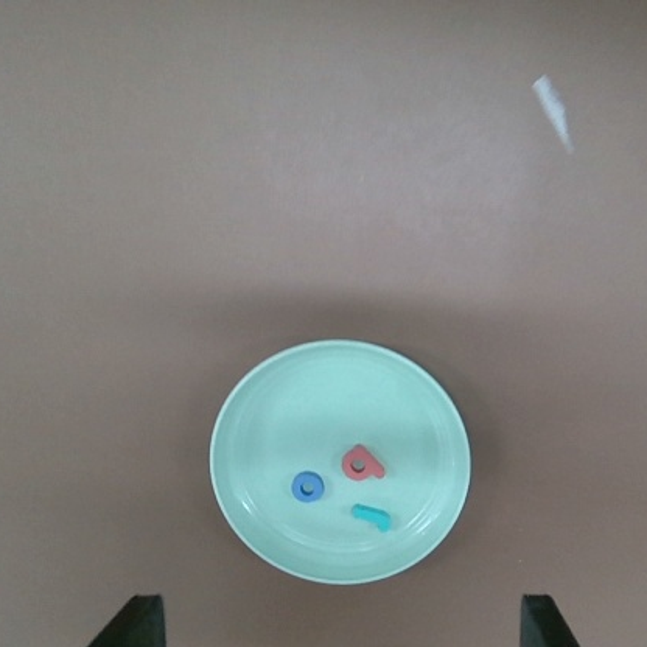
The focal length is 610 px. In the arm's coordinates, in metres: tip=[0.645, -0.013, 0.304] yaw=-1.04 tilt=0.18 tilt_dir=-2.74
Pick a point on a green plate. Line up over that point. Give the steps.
Green plate: at (318, 400)
Spot straight below the gripper: (377, 357)
Offset right in the image ≈ -0.048 m
Offset up in the image ≈ -0.036 m
Image right, in the arm's axes = (cos(yaw), sin(yaw)) = (cos(-1.04), sin(-1.04)) = (0.506, -0.862)
Image up, in the arm's axes = (-sin(yaw), cos(yaw)) = (0.862, 0.506)
Move = offset right · image right + offset up · image up = -0.048 · (0.506, -0.862) + (-0.036) · (0.862, 0.506) = (-0.055, 0.023) m
Target = tip + move = (0.645, -0.013) + (-0.055, 0.023) = (0.590, 0.010) m
Length of the move = √((-0.055)² + 0.023²) = 0.060 m
Lined up already (within 0.02 m)? 0.060 ≥ 0.02, so no
